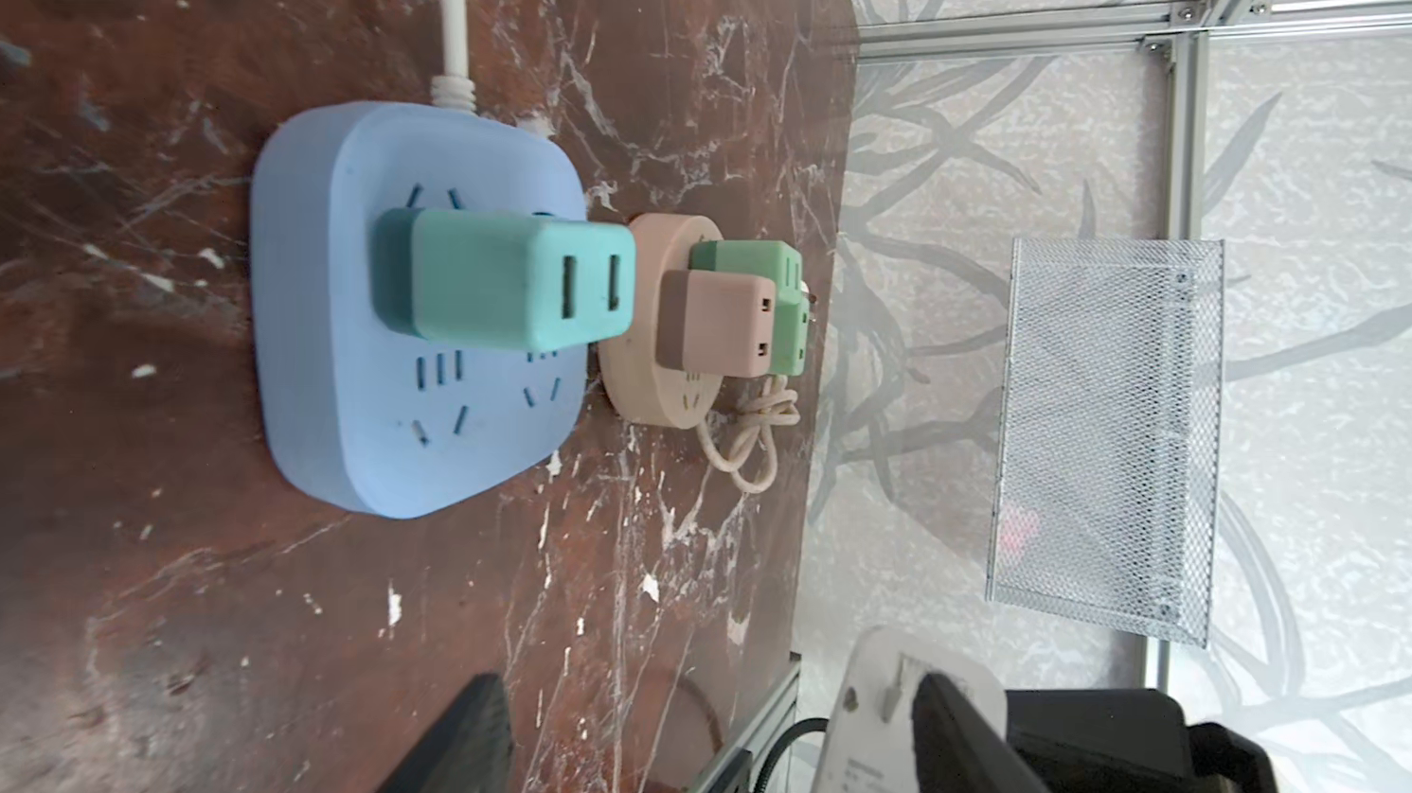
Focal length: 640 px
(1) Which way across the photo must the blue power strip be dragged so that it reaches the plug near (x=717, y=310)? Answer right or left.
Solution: right
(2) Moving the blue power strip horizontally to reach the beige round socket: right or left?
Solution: right
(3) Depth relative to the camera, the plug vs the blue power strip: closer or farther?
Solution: farther
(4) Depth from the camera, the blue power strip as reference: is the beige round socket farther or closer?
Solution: farther
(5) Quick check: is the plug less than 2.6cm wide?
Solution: no
